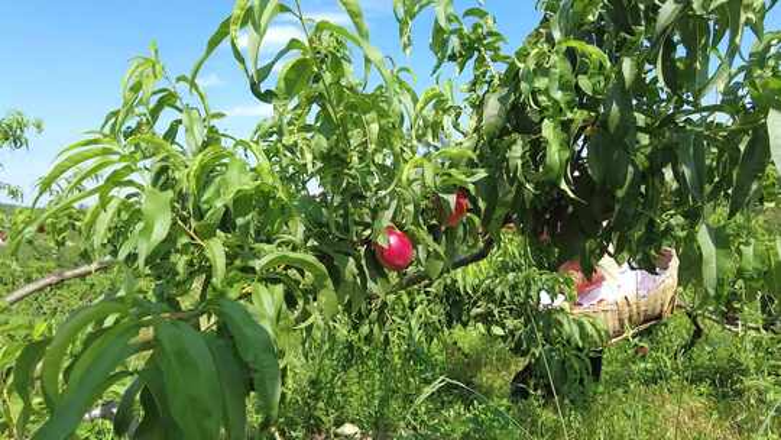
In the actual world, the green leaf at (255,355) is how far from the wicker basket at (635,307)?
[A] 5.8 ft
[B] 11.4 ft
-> A
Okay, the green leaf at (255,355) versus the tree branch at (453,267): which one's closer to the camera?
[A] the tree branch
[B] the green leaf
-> B
